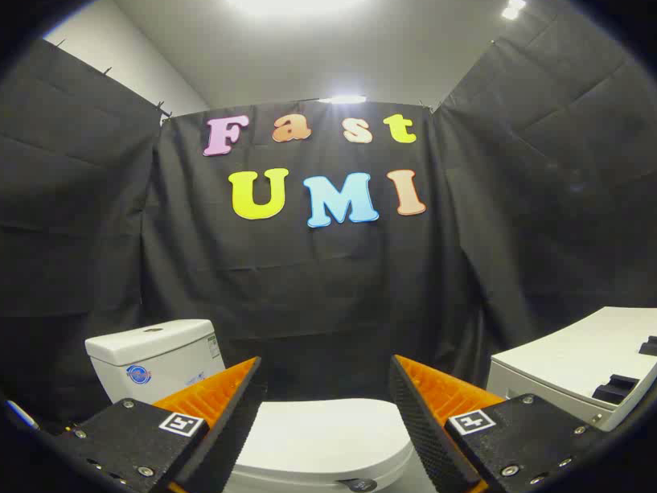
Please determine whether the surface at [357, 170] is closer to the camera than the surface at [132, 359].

no

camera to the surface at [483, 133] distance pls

1.10 m from the camera.

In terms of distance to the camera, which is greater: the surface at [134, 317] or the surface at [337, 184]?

My answer is the surface at [337, 184].

